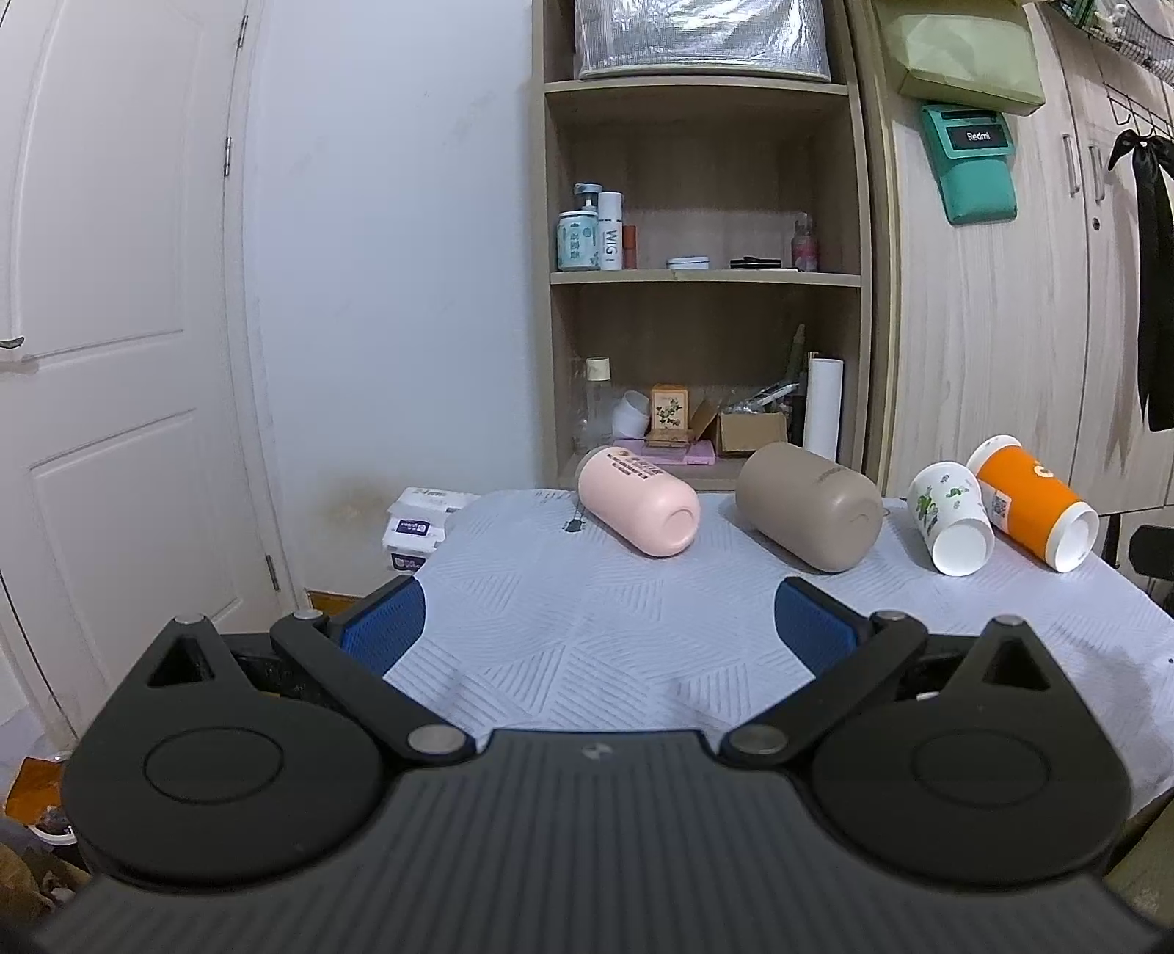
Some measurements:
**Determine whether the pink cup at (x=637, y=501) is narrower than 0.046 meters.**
No.

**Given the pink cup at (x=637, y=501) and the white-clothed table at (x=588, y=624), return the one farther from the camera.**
The pink cup.

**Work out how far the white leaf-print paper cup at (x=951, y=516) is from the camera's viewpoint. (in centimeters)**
33.8 centimeters.

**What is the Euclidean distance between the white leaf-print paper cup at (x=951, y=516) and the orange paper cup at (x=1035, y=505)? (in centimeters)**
10.5 centimeters.

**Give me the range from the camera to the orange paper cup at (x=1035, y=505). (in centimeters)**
34.3 centimeters.

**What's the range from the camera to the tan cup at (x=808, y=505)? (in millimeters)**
356 millimeters.

